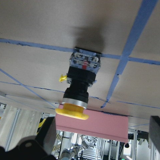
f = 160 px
the button seen at (80, 88) L/R of the fingertips: Left.
forward end effector travel left to the button seen at (80, 88): 21 millimetres.
